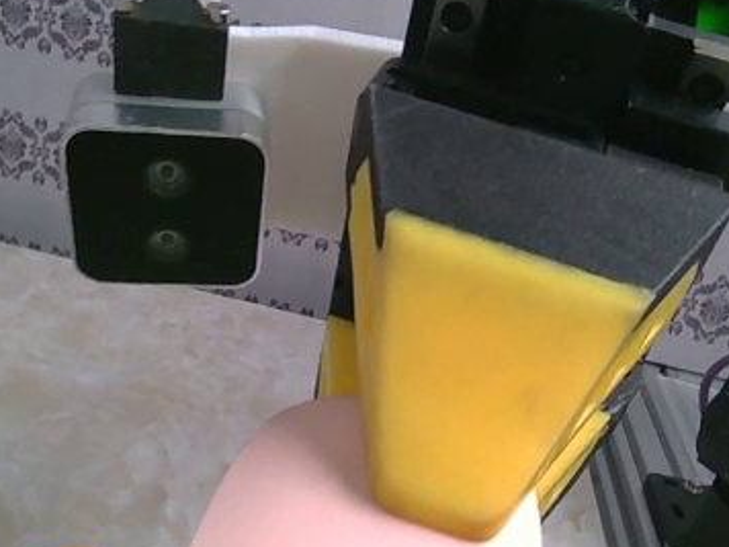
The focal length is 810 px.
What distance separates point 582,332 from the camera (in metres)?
0.098

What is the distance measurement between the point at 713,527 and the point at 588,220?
46.1cm

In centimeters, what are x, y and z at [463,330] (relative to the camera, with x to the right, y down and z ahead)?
(1.2, 0.7, 9.9)

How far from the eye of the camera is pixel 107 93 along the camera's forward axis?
166mm

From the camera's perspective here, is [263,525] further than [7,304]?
No

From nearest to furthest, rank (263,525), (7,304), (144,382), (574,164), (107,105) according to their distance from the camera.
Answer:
1. (263,525)
2. (574,164)
3. (107,105)
4. (144,382)
5. (7,304)

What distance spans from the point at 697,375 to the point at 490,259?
787 millimetres

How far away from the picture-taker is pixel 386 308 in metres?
0.101

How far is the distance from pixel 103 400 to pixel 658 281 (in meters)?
0.518

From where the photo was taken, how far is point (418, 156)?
0.116 m

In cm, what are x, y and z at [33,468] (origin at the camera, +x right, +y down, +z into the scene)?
(-20.3, 11.9, 48.3)

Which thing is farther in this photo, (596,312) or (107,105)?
(107,105)

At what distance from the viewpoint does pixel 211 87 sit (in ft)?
0.551

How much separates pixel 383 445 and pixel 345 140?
0.101 meters

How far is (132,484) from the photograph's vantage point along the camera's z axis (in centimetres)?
49.0

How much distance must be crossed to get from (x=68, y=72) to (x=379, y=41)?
0.680 m

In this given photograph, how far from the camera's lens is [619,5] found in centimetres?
13.7

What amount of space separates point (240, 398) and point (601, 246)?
0.520 meters

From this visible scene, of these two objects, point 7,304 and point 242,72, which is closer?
point 242,72

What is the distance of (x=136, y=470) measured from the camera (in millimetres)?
503

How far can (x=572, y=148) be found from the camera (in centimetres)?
12.5

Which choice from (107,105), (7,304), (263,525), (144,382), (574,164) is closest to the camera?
(263,525)

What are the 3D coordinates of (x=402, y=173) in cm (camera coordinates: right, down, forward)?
(0.5, -1.4, 11.2)
